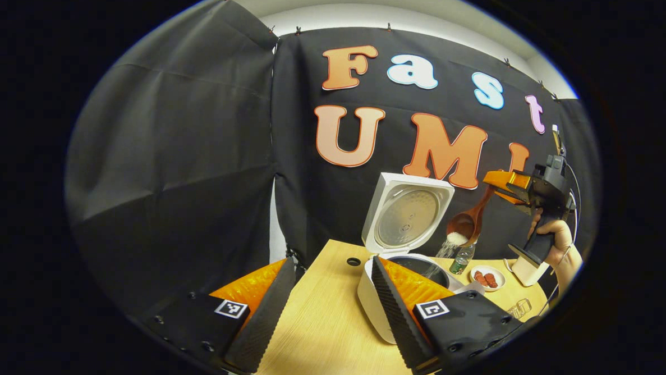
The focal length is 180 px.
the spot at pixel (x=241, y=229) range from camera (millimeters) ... 726
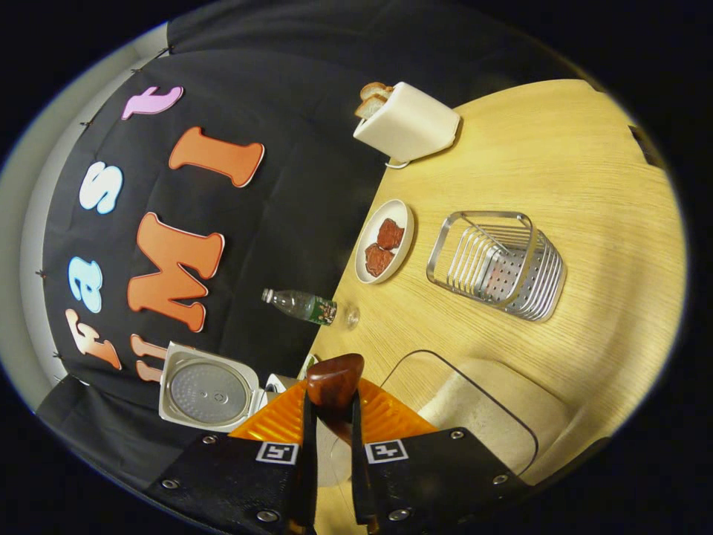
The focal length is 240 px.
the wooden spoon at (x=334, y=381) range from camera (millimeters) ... 99
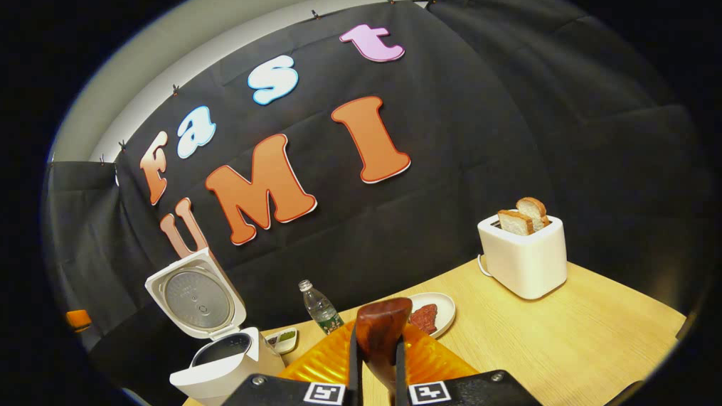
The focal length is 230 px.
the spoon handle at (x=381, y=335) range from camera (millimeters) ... 96
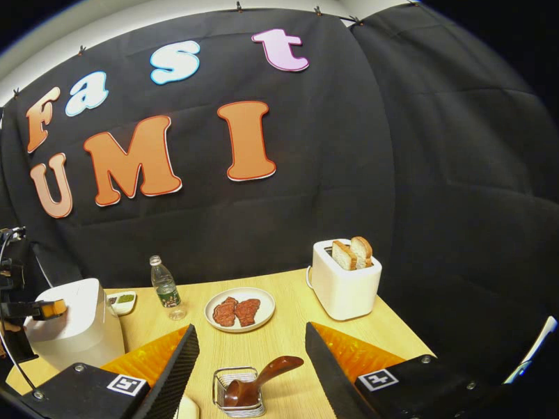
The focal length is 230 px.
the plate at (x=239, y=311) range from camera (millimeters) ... 555
